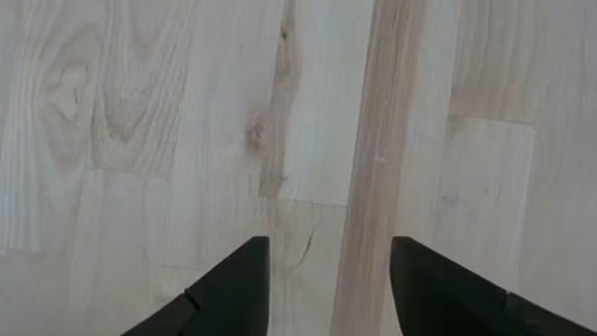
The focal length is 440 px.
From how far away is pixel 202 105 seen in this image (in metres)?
0.234

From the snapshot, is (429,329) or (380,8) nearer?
(429,329)

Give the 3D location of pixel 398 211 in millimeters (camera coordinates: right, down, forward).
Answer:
(52, 23, 232)

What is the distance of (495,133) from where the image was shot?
0.235 metres

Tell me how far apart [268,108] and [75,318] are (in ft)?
0.493

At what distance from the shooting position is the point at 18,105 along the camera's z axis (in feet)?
0.766

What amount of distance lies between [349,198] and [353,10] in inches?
3.93

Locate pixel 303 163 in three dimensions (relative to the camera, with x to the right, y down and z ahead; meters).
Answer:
(0.003, -0.002, 0.233)

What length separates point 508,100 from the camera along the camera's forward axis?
0.236 meters

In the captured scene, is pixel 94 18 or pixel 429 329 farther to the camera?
pixel 94 18

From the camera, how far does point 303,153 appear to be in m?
0.233

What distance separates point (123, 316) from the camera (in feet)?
0.747

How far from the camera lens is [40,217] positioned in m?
0.230

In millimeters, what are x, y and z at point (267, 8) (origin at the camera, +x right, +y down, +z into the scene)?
(-17, -84, 237)

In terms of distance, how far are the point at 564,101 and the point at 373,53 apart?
105 millimetres

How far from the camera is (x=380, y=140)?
0.767ft

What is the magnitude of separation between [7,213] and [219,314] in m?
0.218

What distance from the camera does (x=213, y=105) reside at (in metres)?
0.234

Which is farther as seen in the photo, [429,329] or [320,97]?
[320,97]

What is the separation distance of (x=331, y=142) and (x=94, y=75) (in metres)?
0.130

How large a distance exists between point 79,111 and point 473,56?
211 mm
